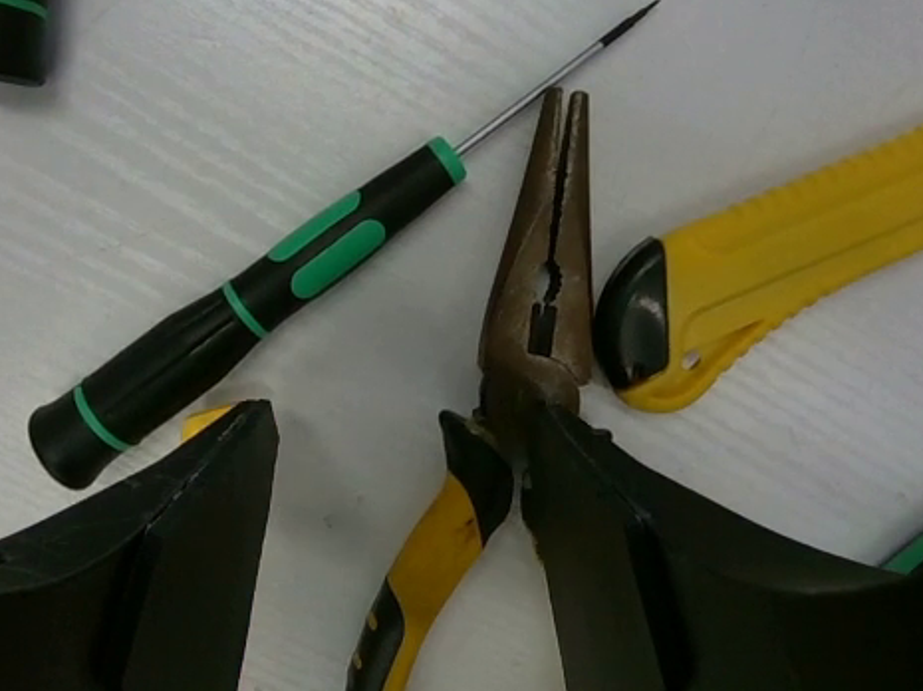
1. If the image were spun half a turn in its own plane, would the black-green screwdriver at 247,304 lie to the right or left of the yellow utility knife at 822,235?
right
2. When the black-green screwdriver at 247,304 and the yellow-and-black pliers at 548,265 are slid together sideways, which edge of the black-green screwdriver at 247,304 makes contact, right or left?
right
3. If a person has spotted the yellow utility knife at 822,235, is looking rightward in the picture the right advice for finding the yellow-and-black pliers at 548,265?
no
